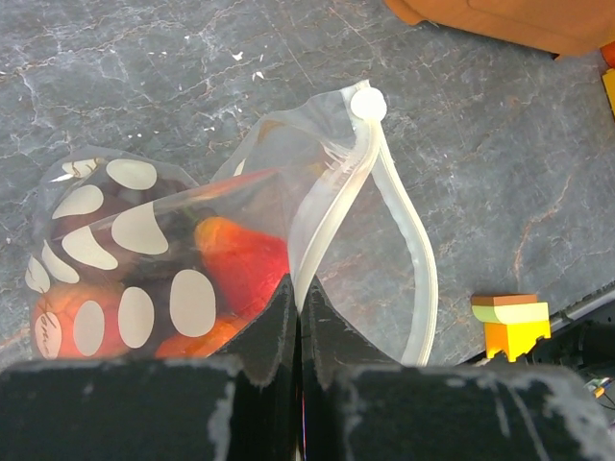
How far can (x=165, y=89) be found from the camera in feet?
1.144

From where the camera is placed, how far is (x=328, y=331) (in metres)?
0.092

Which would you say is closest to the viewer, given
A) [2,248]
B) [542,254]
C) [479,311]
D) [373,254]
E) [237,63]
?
[2,248]

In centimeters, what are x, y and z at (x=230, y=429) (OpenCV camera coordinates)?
(-0.6, 1.6, 3.3)

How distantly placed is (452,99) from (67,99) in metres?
0.391

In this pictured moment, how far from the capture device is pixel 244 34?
0.385 meters

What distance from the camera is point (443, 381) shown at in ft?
0.107

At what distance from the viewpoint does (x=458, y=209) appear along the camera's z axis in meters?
0.462

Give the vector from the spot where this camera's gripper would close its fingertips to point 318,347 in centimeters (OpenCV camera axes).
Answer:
(0.5, 0.5, -6.5)

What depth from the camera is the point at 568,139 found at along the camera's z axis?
21.92 inches

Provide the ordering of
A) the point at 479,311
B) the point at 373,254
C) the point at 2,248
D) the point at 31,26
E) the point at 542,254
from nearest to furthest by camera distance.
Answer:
the point at 2,248 < the point at 31,26 < the point at 373,254 < the point at 479,311 < the point at 542,254

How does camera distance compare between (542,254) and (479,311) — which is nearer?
(479,311)

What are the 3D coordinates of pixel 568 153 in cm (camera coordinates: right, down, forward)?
(34.9, -10.3, 55.3)

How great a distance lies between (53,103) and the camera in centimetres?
31.3

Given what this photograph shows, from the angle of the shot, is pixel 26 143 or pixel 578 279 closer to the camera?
pixel 26 143

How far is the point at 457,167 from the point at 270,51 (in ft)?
0.787

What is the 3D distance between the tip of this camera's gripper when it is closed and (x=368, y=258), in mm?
265

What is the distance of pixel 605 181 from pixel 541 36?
0.230 metres

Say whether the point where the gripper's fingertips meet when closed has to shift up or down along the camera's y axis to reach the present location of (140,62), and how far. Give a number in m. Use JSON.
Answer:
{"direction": "up", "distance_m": 0.159}

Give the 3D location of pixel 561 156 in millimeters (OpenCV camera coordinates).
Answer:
(336, -98, 547)

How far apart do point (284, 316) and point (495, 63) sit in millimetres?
532

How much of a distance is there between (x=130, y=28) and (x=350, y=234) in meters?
0.263

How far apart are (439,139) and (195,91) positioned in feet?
0.876

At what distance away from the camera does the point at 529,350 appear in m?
0.435

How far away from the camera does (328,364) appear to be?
0.073 meters

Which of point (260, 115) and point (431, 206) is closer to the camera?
point (260, 115)

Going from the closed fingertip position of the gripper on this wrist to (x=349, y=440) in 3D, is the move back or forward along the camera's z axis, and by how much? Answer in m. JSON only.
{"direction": "back", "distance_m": 0.118}
